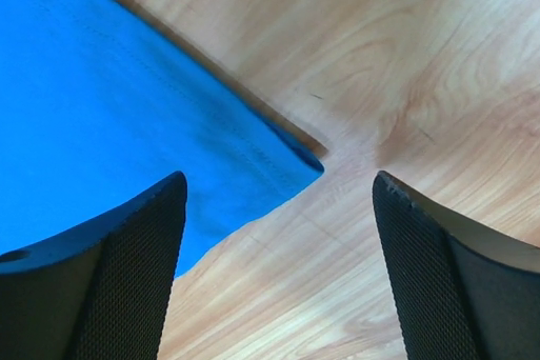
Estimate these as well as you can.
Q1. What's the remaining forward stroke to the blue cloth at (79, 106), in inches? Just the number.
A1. 1.3

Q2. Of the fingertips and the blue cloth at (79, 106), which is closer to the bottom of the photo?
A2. the fingertips

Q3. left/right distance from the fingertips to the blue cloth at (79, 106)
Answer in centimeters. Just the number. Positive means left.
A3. 8.3

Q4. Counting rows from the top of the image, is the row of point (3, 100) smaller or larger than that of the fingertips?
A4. smaller

